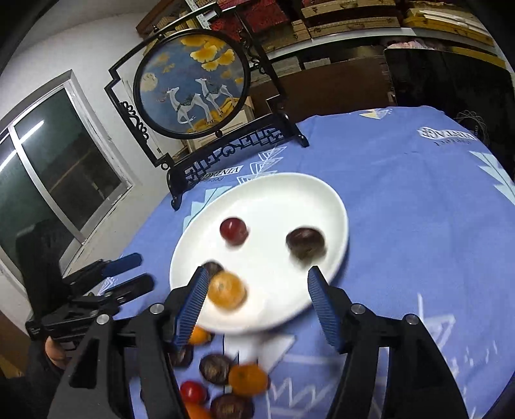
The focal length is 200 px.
Query: check: width of the dark fruit at x=233, y=228 < 1.7 cm?
Result: no
Query: Which is the more distant of the plate at x=272, y=204 and the dark fruit at x=233, y=228?
Result: the plate
